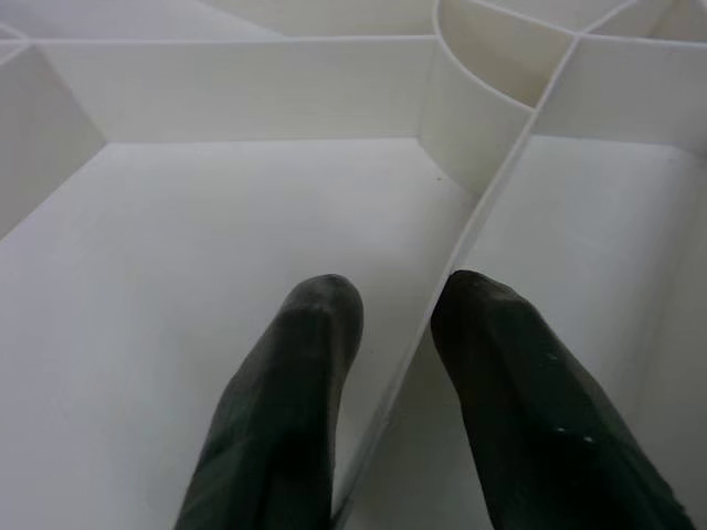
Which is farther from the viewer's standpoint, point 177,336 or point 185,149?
point 185,149

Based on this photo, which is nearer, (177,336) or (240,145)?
(177,336)

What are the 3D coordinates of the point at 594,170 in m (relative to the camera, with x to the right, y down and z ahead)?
(0.077, -0.030, 0.148)

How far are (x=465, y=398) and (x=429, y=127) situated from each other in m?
0.10

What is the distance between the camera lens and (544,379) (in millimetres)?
62

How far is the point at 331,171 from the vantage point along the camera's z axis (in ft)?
0.52

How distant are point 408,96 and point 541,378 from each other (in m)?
0.11

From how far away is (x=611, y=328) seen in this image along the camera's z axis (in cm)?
12.1

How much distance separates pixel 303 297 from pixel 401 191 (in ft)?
0.27

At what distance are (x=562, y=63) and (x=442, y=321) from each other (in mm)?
95

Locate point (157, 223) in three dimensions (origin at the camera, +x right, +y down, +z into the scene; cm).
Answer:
(-6.6, -1.3, 14.9)

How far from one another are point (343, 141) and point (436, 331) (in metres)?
0.10

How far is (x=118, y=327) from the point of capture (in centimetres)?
12.5

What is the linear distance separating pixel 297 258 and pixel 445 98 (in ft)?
0.23

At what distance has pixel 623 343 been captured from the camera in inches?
4.62

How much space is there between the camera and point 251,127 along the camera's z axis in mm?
165

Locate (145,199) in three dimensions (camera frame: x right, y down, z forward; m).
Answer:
(-0.074, -0.022, 0.156)

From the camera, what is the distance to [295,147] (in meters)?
0.17

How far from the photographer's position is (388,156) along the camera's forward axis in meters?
0.16

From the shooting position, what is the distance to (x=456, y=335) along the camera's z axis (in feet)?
0.28
